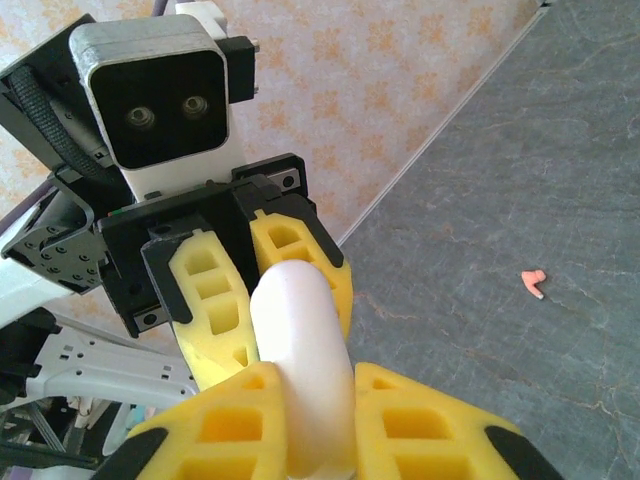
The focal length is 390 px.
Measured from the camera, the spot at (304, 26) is 61.1 centimeters away.
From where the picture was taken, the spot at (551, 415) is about 33.4 centimeters away.
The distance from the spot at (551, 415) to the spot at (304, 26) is 60.3 centimeters.
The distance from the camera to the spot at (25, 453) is 47.9 centimeters.
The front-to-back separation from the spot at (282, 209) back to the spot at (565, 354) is 19.4 centimeters.
